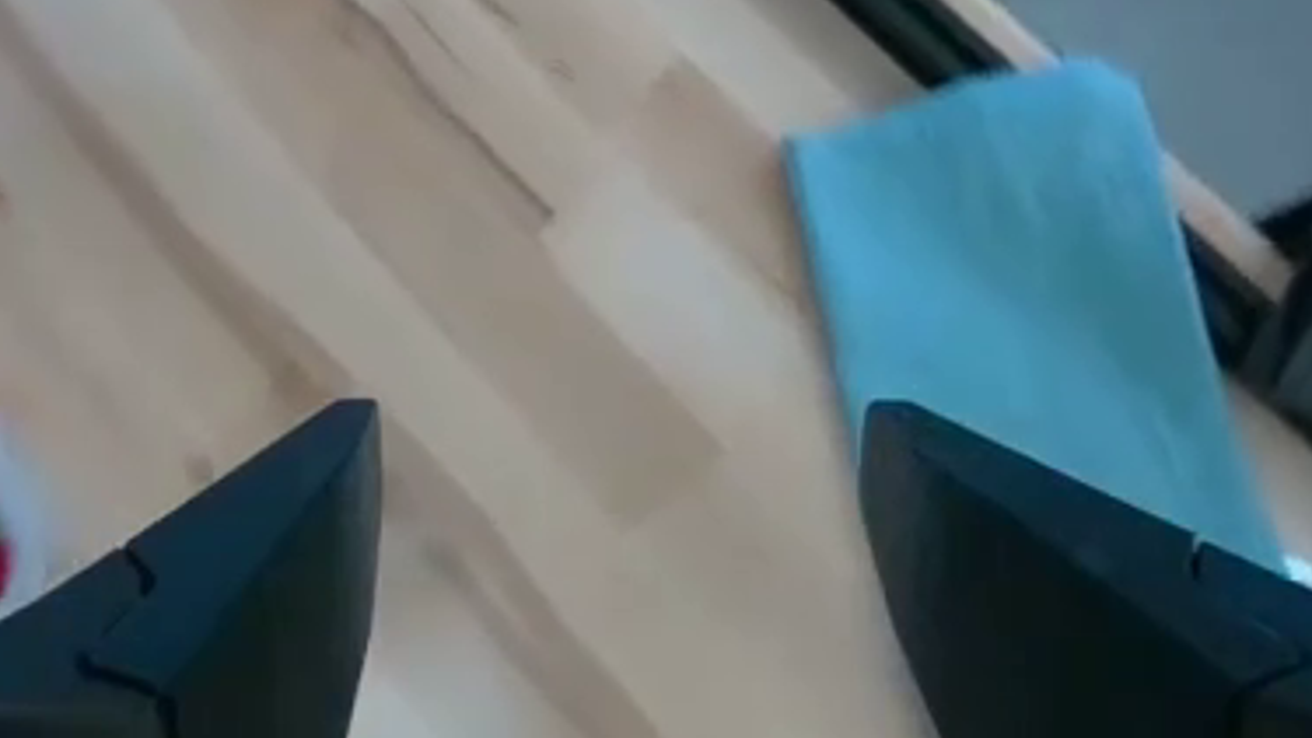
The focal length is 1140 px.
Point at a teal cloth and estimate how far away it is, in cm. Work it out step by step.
Location: (1005, 281)
Edges: (848, 408), (1193, 304)
Apparent span = sqrt((1193 - 848)^2 + (408 - 304)^2) = 360 px
Real span: about 11.3 cm
Distance = focal length * real span / apparent span = 1140 * 11.3 / 360 = 35.8 cm
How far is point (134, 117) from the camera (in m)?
0.425
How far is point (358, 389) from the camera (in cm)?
39.2
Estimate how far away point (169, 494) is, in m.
0.386
